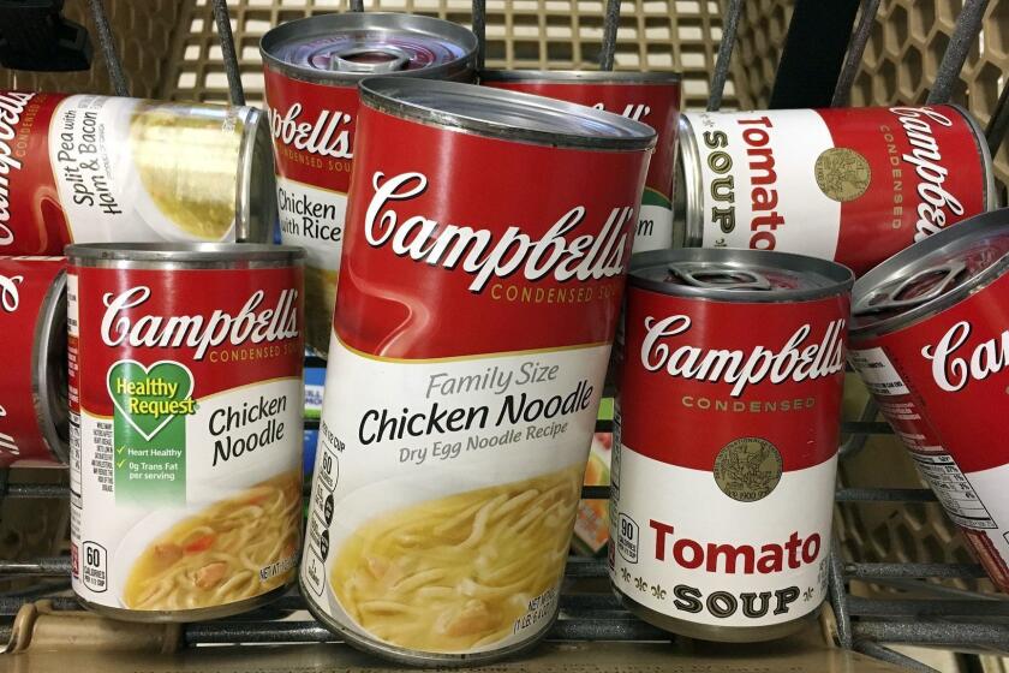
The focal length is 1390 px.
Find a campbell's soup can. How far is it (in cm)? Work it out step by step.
Position in the image: (464, 367)
Opposite edges: (416, 660), (512, 93)
Apparent span = sqrt((512 - 416)**2 + (660 - 93)**2) = 575 px
True span ~ 14.8 cm
Distance from the camera = focal length * true span / apparent span = 1390 * 14.8 / 575 = 35.8 cm
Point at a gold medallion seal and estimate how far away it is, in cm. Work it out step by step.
Position in the image: (747, 469)
Opposite edges: (715, 482), (780, 456)
Apparent span = sqrt((780 - 715)**2 + (482 - 456)**2) = 70 px
True span ~ 1.9 cm
Distance from the camera = focal length * true span / apparent span = 1390 * 1.9 / 70 = 37.7 cm
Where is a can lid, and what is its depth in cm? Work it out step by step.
Position in the image: (505, 113)
Opposite edges: (360, 89), (654, 140)
Apparent span = sqrt((654 - 360)**2 + (140 - 89)**2) = 298 px
True span ~ 7.9 cm
Distance from the camera = focal length * true span / apparent span = 1390 * 7.9 / 298 = 36.8 cm
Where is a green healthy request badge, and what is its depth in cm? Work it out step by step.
Position in the image: (150, 429)
Opposite edges: (150, 365), (150, 502)
Apparent span = 502 - 365 = 137 px
True span ~ 3.7 cm
Distance from the camera = focal length * true span / apparent span = 1390 * 3.7 / 137 = 37.5 cm
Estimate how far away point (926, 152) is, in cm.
42.4
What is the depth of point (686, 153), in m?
0.42
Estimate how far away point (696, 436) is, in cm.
37.0
